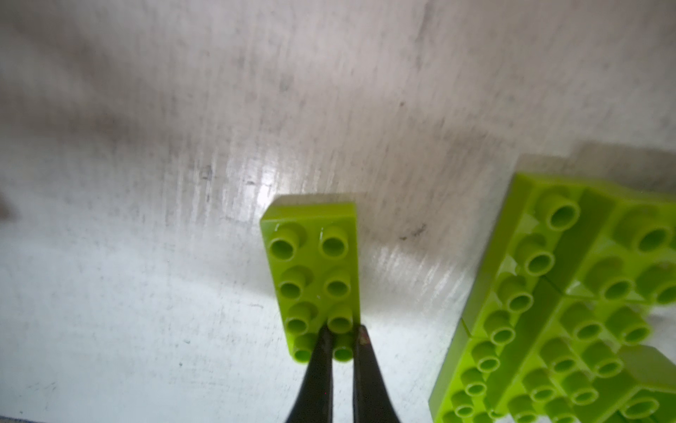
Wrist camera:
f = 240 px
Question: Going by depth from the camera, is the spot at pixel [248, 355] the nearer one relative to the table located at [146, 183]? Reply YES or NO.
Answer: NO

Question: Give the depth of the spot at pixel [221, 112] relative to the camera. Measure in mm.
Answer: 74 millimeters

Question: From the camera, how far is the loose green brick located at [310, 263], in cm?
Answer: 8.3 centimeters

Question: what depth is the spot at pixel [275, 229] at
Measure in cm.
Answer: 7.7 centimeters

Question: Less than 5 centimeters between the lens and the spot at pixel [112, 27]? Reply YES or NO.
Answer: NO

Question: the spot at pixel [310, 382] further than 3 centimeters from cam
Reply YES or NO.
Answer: YES

